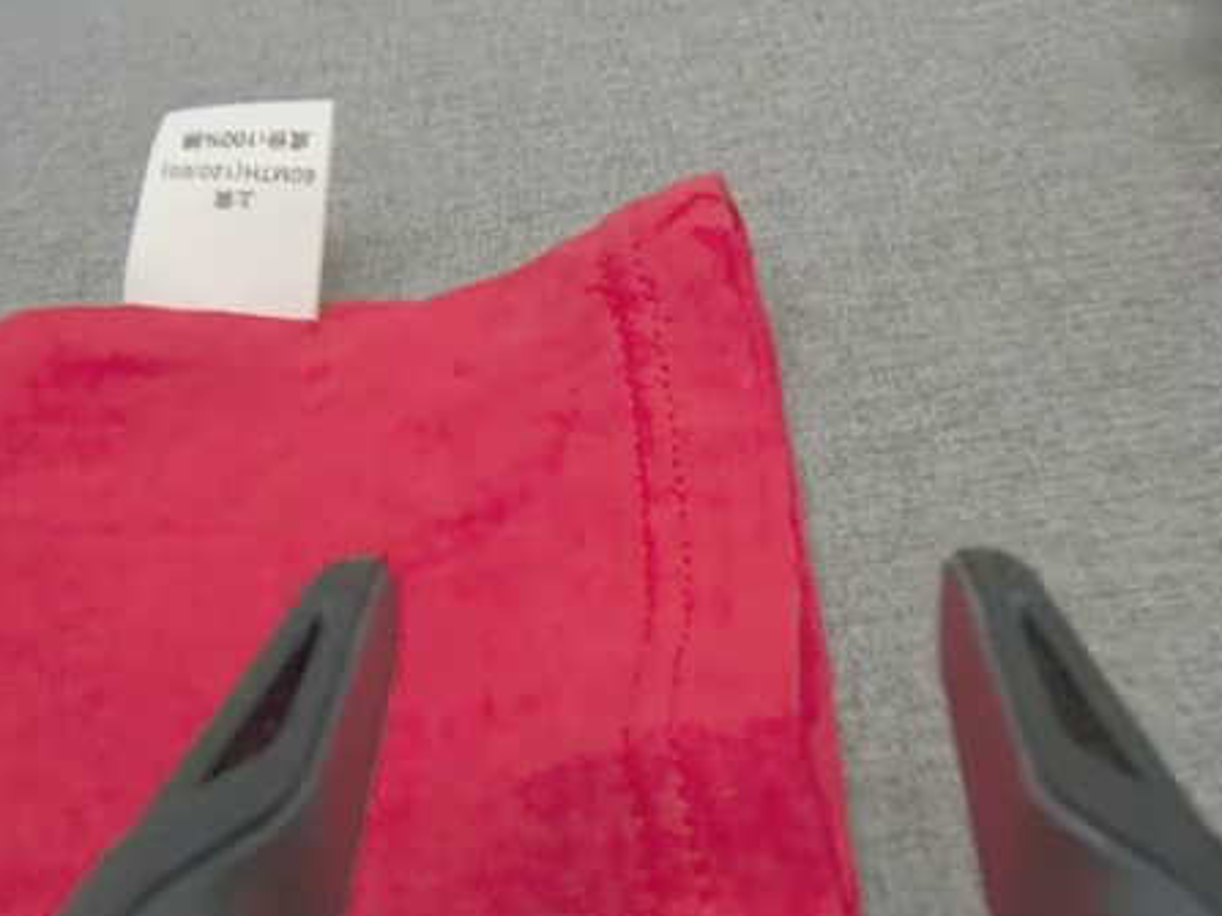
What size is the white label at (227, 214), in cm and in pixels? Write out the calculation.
Physical size: about 2.9 cm
Edges: (220, 309), (237, 105)
Size in the image = sqrt((237 - 220)^2 + (309 - 105)^2) = 205 px
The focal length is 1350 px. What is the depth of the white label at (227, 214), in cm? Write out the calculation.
Depth = focal length * physical size / size in the image = 1350 * 2.9 / 205 = 19.1 cm
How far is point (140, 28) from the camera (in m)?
0.294
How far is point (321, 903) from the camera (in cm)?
8.5
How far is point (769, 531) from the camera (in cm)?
15.0
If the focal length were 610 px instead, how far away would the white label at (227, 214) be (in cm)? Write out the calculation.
Depth = focal length * physical size / size in the image = 610 * 2.9 / 205 = 8.6 cm
